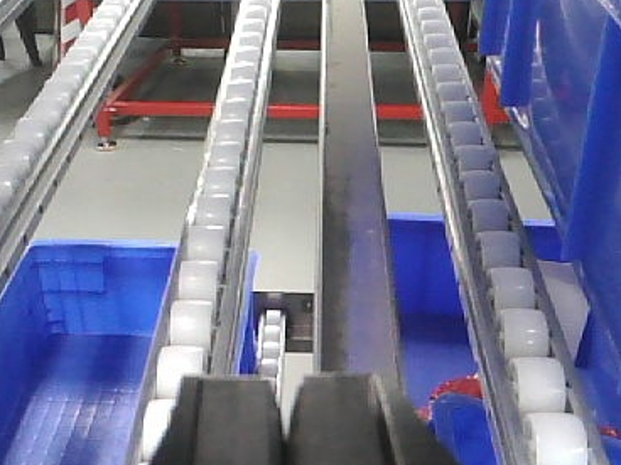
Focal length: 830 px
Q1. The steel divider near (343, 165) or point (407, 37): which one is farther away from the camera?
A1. point (407, 37)

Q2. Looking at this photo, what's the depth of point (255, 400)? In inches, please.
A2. about 4.3 in

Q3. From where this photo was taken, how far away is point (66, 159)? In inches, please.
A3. about 25.5 in

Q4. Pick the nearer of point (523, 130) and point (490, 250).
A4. point (490, 250)

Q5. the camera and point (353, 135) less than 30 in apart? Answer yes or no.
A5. yes

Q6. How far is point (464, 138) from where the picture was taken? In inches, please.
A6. about 24.2 in

